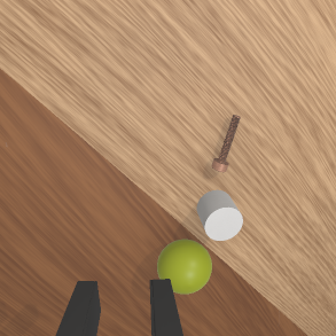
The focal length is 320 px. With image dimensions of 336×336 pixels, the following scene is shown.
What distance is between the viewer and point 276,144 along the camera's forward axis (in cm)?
23.2

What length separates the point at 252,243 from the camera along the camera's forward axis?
10.49 inches

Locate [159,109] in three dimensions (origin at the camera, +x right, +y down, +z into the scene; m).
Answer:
(-0.006, -0.039, 0.209)

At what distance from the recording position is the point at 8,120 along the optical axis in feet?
0.640

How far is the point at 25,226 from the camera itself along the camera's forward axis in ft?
0.747

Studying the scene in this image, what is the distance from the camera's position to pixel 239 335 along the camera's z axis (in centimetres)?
32.1

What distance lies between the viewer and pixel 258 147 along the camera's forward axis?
230 mm

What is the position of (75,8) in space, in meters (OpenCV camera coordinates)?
(-0.055, -0.099, 0.175)

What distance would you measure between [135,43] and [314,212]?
8.02 inches

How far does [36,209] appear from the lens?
8.80 inches

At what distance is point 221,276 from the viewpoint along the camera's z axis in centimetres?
27.7
